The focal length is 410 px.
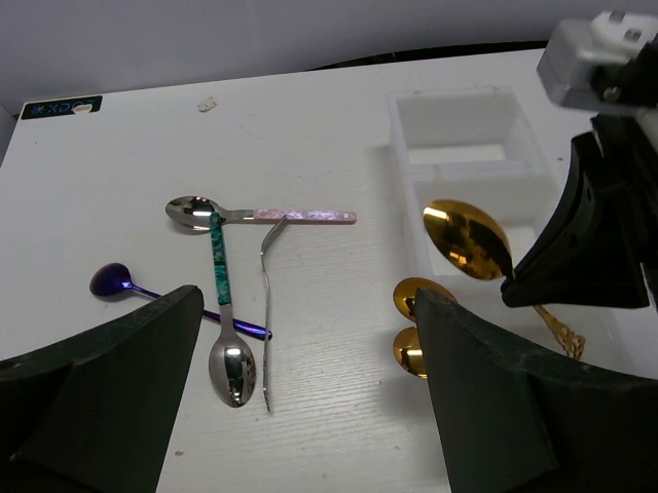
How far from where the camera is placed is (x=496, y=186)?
39.7cm

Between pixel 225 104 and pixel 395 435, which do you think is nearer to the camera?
pixel 395 435

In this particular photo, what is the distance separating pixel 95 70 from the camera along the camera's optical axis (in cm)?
55.8

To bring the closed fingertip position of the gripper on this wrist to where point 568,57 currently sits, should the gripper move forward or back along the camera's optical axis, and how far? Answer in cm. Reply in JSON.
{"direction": "forward", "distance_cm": 1.9}

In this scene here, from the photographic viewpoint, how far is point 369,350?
15.11 inches

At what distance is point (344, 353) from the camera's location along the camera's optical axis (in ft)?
1.256

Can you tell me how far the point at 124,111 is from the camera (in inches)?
22.13

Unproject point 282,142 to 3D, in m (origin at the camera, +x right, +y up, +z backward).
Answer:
(-0.051, 0.140, -0.524)

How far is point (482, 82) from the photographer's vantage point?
0.571 metres

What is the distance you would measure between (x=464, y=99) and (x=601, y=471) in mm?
459

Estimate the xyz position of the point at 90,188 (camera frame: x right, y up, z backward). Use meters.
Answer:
(-0.284, 0.077, -0.495)

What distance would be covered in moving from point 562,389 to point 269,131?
51.7cm

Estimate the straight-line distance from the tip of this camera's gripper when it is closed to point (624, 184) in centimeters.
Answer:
16.6

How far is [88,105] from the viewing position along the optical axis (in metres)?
0.571

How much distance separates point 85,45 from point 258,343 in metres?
0.460

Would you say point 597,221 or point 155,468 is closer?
point 155,468

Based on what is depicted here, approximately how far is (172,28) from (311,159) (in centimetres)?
25.8

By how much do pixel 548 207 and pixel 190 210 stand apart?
383 mm

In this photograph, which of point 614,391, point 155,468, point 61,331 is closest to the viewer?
point 614,391

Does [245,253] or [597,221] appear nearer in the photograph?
[597,221]

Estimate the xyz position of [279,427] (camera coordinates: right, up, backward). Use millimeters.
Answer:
(-37, -156, -352)

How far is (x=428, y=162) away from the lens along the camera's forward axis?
0.497 metres

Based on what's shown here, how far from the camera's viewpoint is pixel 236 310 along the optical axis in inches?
16.08

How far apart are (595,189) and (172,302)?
20.1 centimetres

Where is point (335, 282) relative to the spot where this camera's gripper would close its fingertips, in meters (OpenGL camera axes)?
(0.020, -0.017, -0.271)

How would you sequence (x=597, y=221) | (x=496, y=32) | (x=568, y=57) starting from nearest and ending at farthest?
(x=568, y=57) → (x=597, y=221) → (x=496, y=32)

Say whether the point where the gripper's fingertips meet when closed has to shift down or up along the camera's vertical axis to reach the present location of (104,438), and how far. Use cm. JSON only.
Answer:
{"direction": "down", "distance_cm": 2.4}
